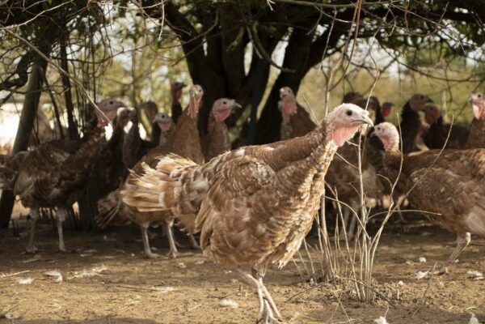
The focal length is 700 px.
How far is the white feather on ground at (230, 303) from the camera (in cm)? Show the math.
Edge pixels: (219, 302), (239, 305)
Real size ≈ 15.4 cm
Size in pixels = √((239 - 219)² + (305 - 302)²) = 20 px
Distance from the camera = focal length × real size / size in pixels = 700 × 15.4 / 20 = 539.0 cm
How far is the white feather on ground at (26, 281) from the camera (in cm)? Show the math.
Edge pixels: (17, 282), (33, 280)
Real size ≈ 14.3 cm
Size in pixels = √((33 - 17)² + (282 - 280)²) = 16 px
Distance from the camera = focal length × real size / size in pixels = 700 × 14.3 / 16 = 625.6 cm
